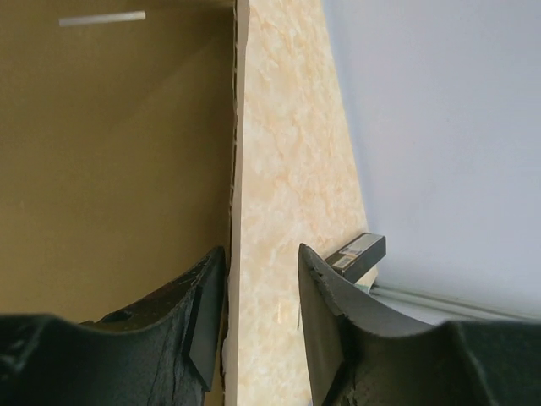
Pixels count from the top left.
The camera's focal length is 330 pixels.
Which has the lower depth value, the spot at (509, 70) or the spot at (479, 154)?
the spot at (509, 70)
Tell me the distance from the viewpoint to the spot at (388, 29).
approx. 20.0in
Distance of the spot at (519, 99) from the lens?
approx. 18.1in
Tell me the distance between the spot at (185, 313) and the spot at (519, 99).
approx. 22.1in
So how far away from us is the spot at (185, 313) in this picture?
approx. 3.1in
